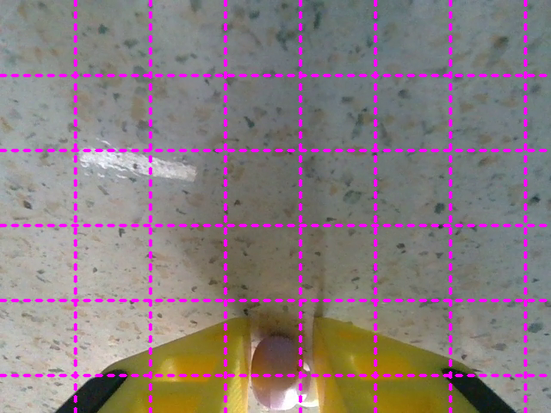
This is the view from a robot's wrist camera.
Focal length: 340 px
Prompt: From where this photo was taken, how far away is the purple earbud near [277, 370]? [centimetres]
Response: 8.7

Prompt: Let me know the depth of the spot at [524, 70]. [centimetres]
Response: 5.3

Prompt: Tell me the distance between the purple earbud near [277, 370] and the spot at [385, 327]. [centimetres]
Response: 3.0

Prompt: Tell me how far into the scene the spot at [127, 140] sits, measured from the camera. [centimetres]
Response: 6.6

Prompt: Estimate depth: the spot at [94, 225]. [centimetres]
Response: 7.9

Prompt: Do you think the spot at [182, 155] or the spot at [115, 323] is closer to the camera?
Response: spot at [182, 155]

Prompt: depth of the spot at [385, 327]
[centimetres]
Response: 8.9

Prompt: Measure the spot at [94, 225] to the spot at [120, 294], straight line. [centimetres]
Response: 2.3

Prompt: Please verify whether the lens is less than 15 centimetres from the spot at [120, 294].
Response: yes

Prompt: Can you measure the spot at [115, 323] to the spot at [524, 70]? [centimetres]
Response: 11.2

